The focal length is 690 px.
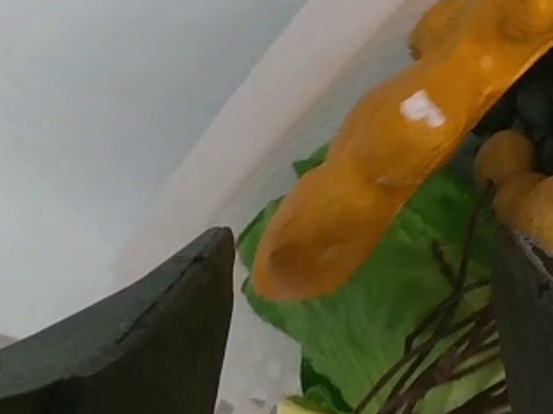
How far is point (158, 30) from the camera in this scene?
0.299 meters

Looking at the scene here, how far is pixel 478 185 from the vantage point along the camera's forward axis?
0.723ft

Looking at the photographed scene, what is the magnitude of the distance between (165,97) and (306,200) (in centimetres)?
18.1

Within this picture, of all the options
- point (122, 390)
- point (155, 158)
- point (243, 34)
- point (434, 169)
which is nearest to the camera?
point (122, 390)

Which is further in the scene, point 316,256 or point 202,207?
point 202,207

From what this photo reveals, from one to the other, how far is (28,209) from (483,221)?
0.262 metres

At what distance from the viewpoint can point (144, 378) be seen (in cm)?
9.5

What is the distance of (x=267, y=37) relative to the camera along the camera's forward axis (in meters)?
0.284

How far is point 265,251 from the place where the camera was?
0.527 feet

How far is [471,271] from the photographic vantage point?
0.196 m

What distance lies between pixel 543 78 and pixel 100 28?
197 millimetres

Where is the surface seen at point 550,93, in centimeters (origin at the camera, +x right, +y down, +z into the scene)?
(8.0, -3.3, 19.0)

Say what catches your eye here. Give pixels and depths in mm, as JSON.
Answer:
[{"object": "green leaf", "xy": [383, 327], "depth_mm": 201}]

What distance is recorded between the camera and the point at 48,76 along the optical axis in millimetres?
331

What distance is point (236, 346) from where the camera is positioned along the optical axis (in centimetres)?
30.5

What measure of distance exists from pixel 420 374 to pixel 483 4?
103 millimetres

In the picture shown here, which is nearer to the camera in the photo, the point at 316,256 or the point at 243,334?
the point at 316,256

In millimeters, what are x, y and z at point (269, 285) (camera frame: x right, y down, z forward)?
(-1, 18, 161)
